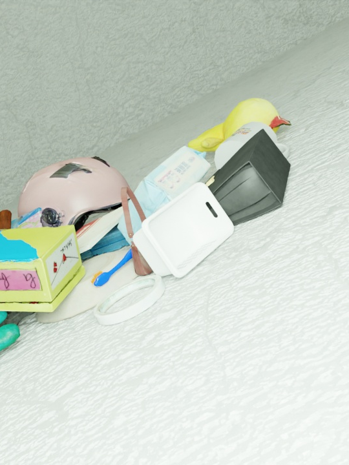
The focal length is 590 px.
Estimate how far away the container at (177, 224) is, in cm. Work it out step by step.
Opposite edges: (146, 261), (222, 207)
Real span ~ 11.8 cm
Span in the image = sqrt((222 - 146)**2 + (261 - 207)**2) = 93 px
Distance from the camera = focal length * real span / span in the image = 590 * 11.8 / 93 = 74.9 cm
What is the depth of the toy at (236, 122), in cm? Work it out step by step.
Opposite edges: (187, 146), (282, 117)
Real span ~ 19.8 cm
Span in the image = sqrt((282 - 187)**2 + (146 - 117)**2) = 99 px
Distance from the camera = focal length * real span / span in the image = 590 * 19.8 / 99 = 118.0 cm
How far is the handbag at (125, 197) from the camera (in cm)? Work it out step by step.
Opposite edges: (128, 187), (146, 275)
Real span ~ 11.9 cm
Span in the image = sqrt((146 - 128)**2 + (275 - 187)**2) = 90 px
Distance from the camera = focal length * real span / span in the image = 590 * 11.9 / 90 = 78.0 cm
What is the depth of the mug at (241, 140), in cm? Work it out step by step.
Opposite edges: (213, 160), (287, 146)
Real span ~ 12.5 cm
Span in the image = sqrt((287 - 213)**2 + (160 - 146)**2) = 75 px
Distance from the camera = focal length * real span / span in the image = 590 * 12.5 / 75 = 98.3 cm
